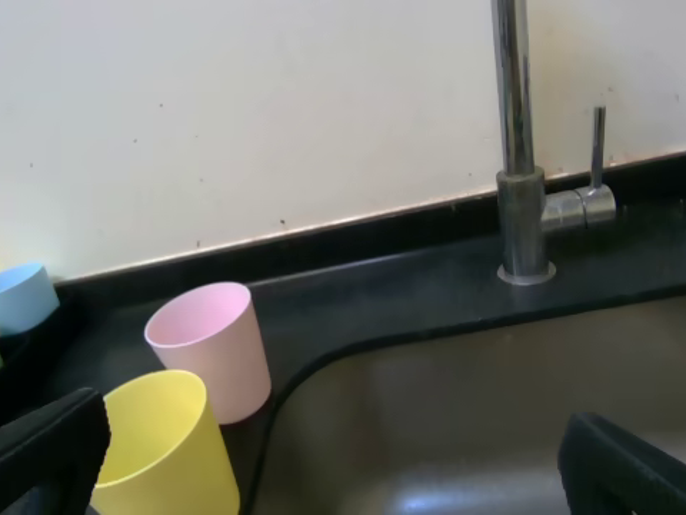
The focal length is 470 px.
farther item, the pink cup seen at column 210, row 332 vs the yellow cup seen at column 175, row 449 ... pink cup
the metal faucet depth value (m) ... 0.38
